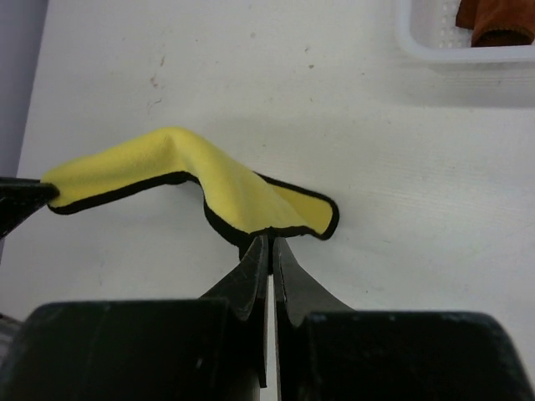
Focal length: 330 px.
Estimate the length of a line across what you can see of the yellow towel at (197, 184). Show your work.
True size ≈ 29.8 cm
Endpoints: (70, 162), (337, 210)
Size in the image = sqrt((337 - 70)^2 + (210 - 162)^2) = 271 px
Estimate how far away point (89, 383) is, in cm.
2.9
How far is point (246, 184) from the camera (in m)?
0.254
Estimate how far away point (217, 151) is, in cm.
25.4
